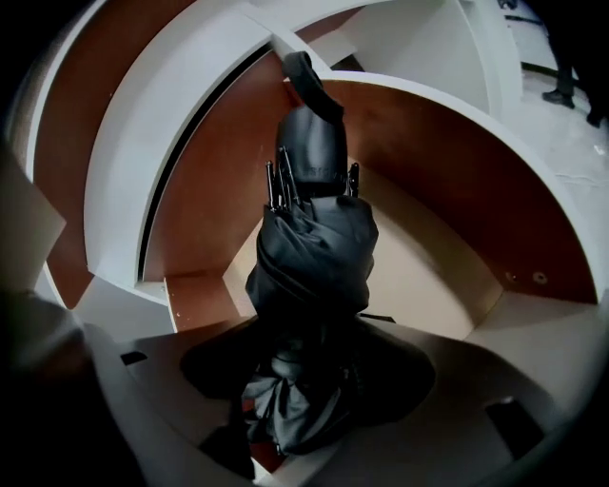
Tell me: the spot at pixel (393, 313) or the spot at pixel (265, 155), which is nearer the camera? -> That's the spot at pixel (393, 313).
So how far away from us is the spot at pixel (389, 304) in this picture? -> About 11.6 centimetres.
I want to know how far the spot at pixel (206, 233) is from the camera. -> Roughly 15.4 centimetres.
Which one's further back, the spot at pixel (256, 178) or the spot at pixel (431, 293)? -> The spot at pixel (256, 178) lies farther out.
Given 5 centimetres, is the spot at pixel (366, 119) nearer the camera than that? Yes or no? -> no
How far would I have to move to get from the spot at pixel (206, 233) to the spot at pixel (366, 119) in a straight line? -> About 19.7 centimetres, straight-line.
